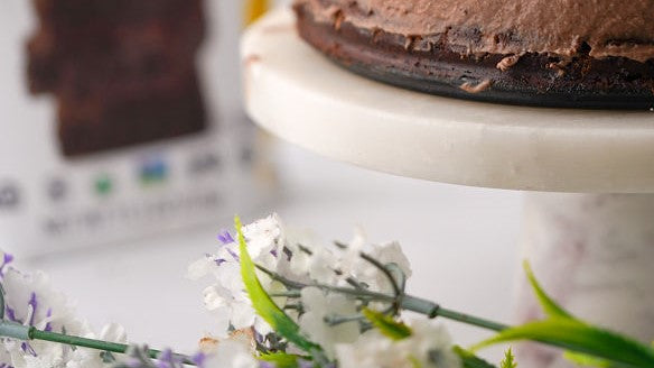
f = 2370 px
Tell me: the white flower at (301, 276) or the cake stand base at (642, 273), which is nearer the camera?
The white flower
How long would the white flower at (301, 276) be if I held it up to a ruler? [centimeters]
Around 5.2 cm
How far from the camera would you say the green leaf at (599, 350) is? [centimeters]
Around 53.7 cm
